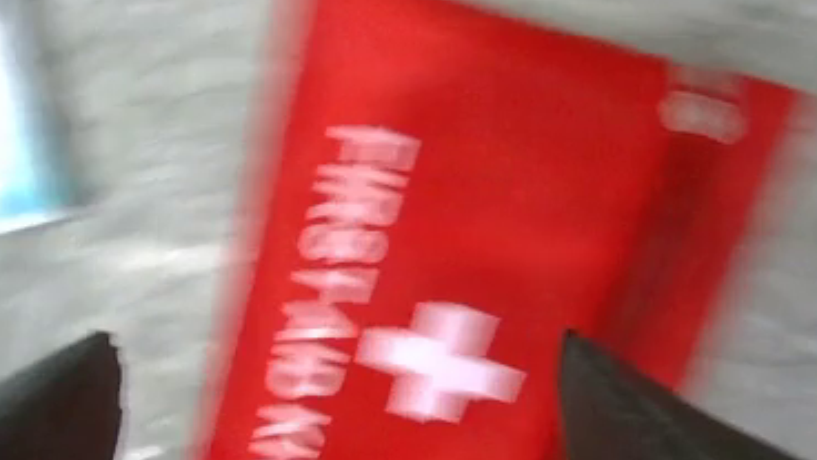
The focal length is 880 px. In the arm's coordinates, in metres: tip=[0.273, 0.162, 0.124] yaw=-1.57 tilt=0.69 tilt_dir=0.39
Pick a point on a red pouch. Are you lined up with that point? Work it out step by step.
Red pouch: at (489, 183)
Spot straight below the gripper: (457, 235)
Gap right in the image ≈ 0.008 m
Gap up in the image ≈ 0.014 m
Image right, in the arm's axes = (cos(yaw), sin(yaw)) = (cos(-1.57), sin(-1.57)) = (0.001, -1.000)
Image up, in the arm's axes = (-sin(yaw), cos(yaw)) = (1.000, 0.001)
Move = gap right × image right + gap up × image up = 0.008 × (0.001, -1.000) + 0.014 × (1.000, 0.001) = (0.014, -0.008) m
Target = tip + move = (0.273, 0.162) + (0.014, -0.008) = (0.287, 0.154) m
Length of the move = √(0.014² + (-0.008)²) = 0.016 m
Lined up (within 0.02 m)? 0.016 < 0.02, so yes
